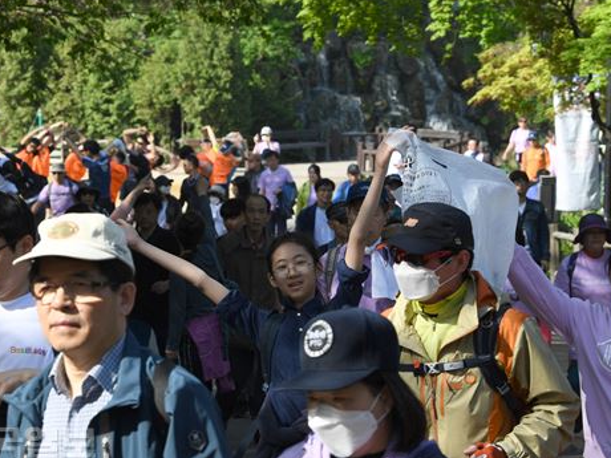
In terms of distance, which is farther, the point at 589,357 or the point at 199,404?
the point at 589,357

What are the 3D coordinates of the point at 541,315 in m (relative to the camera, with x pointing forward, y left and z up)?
(5.75, -0.93, -0.34)

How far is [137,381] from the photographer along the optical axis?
3668 millimetres

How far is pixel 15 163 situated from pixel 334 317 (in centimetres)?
1766

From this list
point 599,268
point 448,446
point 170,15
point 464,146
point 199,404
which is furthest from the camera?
point 464,146

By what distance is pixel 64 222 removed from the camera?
3788 millimetres

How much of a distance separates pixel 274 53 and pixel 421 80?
8.67m

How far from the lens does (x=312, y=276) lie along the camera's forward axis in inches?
263

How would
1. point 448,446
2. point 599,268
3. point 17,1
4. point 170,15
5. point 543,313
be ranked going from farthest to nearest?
point 170,15 > point 17,1 > point 599,268 > point 543,313 > point 448,446

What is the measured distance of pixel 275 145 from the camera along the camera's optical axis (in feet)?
81.4

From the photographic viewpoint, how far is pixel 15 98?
144 feet

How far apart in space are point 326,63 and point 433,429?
4587 centimetres

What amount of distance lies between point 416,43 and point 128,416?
1588cm

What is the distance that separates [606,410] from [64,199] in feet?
41.0

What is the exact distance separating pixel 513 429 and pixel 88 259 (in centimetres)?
167

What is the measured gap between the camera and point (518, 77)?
26132 mm

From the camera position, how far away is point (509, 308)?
480cm

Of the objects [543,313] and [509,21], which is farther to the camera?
[509,21]

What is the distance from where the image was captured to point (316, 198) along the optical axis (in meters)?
16.1

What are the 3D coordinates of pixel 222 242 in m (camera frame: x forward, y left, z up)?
(11.36, 0.64, -0.10)

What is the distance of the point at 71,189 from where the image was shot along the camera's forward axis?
1773 centimetres

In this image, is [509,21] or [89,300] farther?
[509,21]

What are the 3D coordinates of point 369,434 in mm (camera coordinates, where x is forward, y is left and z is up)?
(3367, -148, -473)
